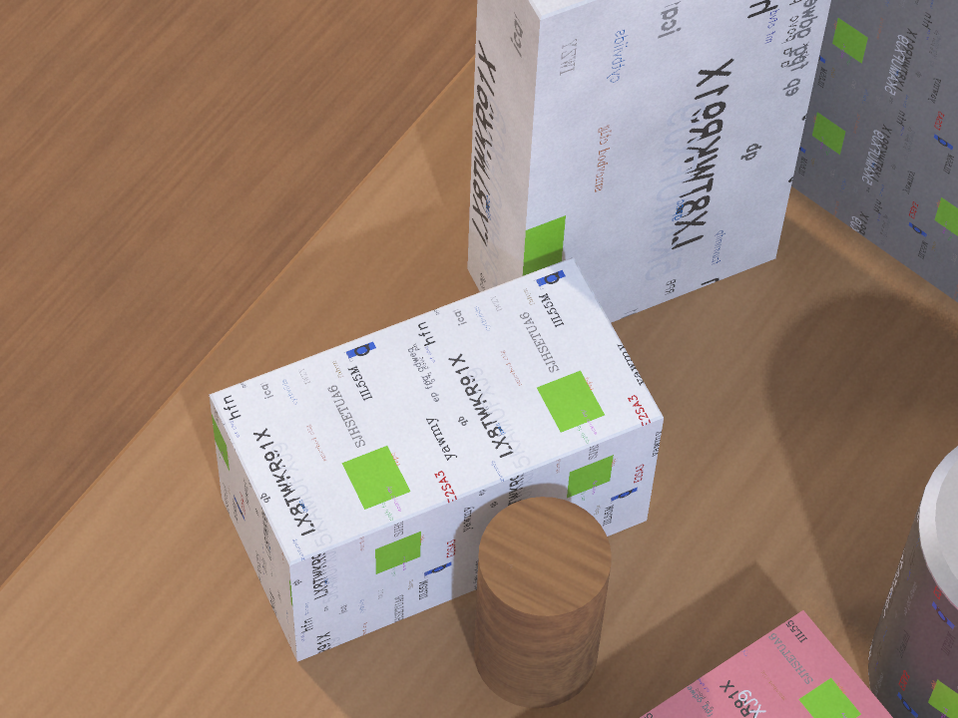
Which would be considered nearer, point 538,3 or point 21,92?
point 538,3

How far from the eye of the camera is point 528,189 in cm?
85.6

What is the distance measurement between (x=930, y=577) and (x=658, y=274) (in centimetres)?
18.7

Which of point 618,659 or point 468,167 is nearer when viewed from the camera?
point 618,659

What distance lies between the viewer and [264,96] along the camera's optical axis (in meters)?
1.80

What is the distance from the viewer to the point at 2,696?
0.88 metres

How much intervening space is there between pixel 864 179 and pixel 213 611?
10.54 inches

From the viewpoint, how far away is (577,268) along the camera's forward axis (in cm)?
88.1

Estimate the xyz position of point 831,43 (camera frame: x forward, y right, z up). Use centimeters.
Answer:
(90.8, 11.6, 10.4)

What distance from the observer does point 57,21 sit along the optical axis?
183.1 cm

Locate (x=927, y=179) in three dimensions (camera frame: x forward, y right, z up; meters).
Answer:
(0.923, 0.150, 0.060)

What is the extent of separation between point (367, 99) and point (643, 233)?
91.1cm

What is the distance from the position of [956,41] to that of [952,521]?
0.529 ft

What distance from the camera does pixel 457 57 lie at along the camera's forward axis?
1823 mm

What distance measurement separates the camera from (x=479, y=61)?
85.5 cm

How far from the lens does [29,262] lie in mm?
1734

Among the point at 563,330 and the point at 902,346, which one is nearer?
the point at 563,330
